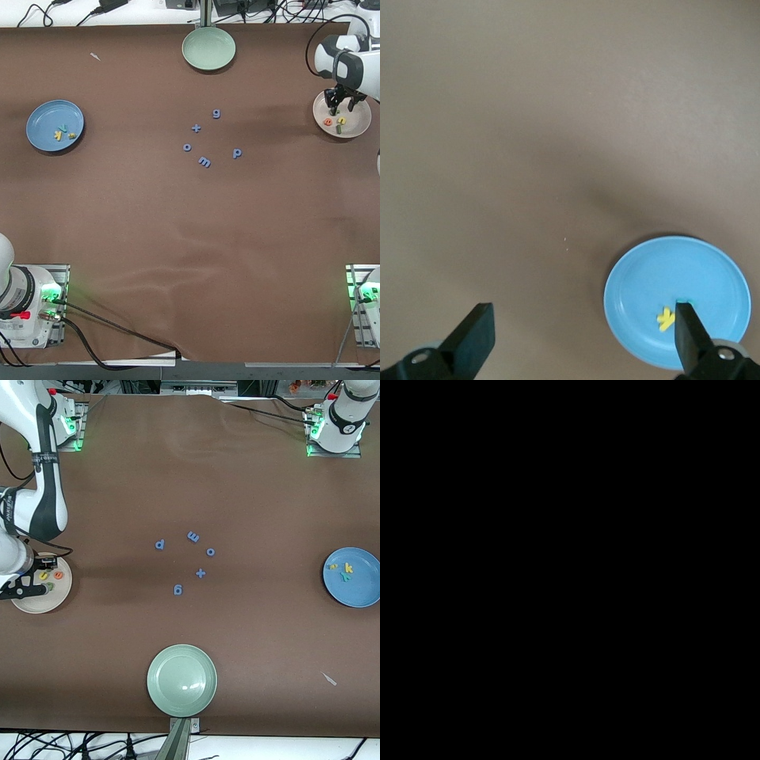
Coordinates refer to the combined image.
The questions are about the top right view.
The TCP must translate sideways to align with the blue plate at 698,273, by 5.5 inches right.
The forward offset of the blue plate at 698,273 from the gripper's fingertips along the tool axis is 10.1 inches.
